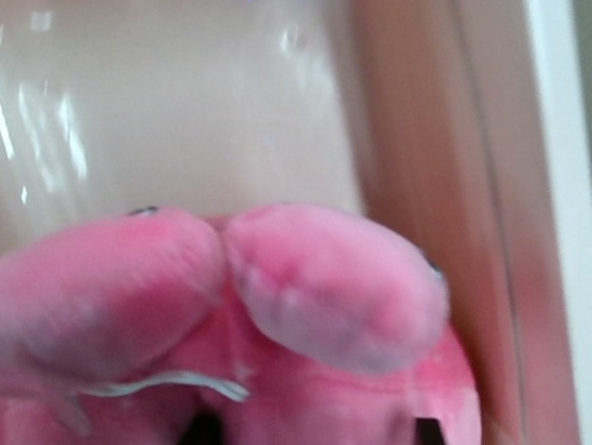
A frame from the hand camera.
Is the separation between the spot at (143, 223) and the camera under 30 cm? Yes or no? Yes.
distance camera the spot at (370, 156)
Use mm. 273
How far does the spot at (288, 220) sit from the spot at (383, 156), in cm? 13.6
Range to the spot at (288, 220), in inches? 5.8
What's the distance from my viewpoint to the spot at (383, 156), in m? 0.272
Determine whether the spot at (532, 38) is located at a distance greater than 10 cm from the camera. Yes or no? Yes.
